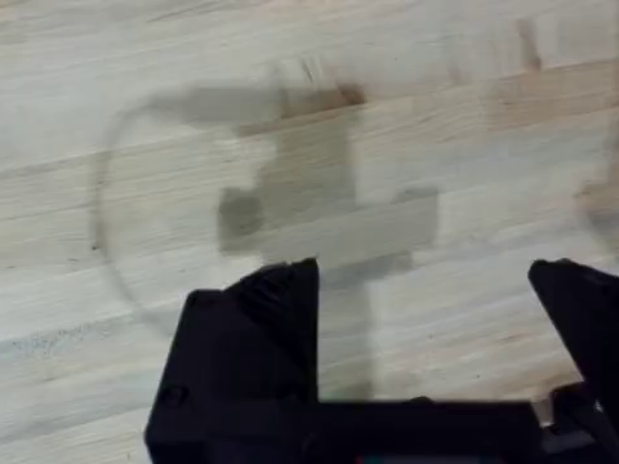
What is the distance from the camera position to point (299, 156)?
0.409 metres

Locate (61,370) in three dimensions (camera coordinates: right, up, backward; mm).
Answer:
(-219, -122, -417)

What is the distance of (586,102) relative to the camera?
1.411ft

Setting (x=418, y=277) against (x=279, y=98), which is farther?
(x=418, y=277)

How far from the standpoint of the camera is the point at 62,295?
406mm

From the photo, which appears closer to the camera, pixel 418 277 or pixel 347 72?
pixel 347 72

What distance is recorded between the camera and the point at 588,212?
1.477 ft

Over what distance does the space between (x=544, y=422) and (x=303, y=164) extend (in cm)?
36.8

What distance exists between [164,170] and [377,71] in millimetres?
200

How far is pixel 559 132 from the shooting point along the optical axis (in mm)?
432

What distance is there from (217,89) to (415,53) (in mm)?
172

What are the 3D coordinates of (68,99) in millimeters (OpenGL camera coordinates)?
(-191, 105, -379)

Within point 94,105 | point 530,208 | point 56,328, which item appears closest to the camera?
point 94,105

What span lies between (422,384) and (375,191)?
19.9 centimetres

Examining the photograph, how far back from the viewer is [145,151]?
393mm

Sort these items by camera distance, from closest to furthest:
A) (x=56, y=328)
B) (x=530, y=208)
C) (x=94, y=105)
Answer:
(x=94, y=105), (x=56, y=328), (x=530, y=208)

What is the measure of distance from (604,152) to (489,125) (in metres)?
0.120

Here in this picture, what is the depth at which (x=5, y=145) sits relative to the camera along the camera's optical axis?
0.380m

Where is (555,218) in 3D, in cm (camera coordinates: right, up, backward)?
(23.6, 1.3, -44.7)

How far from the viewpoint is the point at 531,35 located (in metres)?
0.413

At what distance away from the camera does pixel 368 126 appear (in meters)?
0.411

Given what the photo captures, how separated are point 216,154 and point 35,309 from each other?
0.204m

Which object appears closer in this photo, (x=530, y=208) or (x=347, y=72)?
(x=347, y=72)
